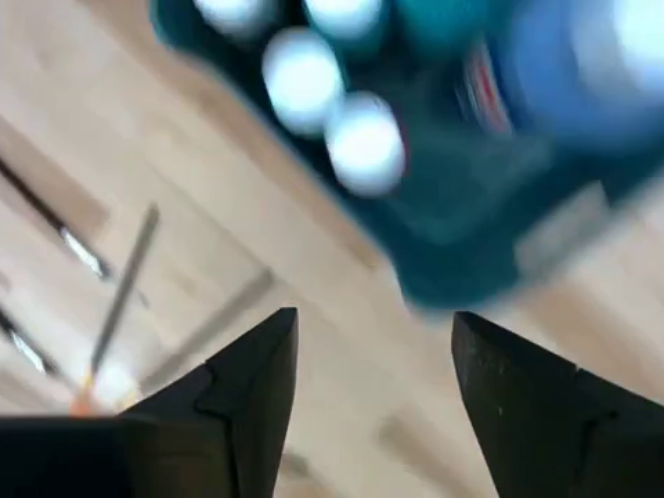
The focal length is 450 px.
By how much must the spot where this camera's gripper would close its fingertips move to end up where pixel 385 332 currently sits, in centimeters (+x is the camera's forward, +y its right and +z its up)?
(18.2, 2.3, -3.6)

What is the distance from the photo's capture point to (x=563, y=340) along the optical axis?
0.28 m

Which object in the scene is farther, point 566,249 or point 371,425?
point 371,425

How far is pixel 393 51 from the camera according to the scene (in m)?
0.24

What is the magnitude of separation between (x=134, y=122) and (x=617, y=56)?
0.26m

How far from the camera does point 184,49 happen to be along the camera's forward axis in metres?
0.19

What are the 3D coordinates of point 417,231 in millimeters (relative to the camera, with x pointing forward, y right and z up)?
(268, 51, 10)

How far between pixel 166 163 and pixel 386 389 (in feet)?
0.67

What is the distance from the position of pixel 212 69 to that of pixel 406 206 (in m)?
0.13

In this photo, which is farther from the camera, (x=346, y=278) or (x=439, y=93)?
(x=346, y=278)

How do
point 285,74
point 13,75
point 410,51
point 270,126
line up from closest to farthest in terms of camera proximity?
point 285,74, point 270,126, point 410,51, point 13,75

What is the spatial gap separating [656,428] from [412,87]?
0.734 feet

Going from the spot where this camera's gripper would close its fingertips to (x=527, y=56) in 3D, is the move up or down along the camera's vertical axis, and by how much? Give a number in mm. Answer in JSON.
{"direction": "up", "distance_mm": 71}

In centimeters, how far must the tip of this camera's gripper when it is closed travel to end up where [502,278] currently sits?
11.8

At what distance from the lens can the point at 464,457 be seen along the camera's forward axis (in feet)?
1.01

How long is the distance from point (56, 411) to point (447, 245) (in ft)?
1.02

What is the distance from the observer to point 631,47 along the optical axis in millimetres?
92

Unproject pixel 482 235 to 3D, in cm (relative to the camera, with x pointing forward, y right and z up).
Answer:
(25.2, 8.5, 0.7)

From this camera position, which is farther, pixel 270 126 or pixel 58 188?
pixel 58 188

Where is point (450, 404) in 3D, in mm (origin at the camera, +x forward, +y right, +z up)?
(299, 80, -105)

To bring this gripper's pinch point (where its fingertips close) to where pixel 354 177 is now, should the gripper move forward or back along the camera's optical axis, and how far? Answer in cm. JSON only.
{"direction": "forward", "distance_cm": 6.0}

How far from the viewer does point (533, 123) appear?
135mm

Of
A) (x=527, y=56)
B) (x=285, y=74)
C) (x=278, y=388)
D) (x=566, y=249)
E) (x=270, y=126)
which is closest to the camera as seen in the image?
(x=278, y=388)

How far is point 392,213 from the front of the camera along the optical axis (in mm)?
266

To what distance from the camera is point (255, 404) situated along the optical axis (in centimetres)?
7.0

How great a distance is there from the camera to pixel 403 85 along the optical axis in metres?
0.25

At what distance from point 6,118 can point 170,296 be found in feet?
0.50
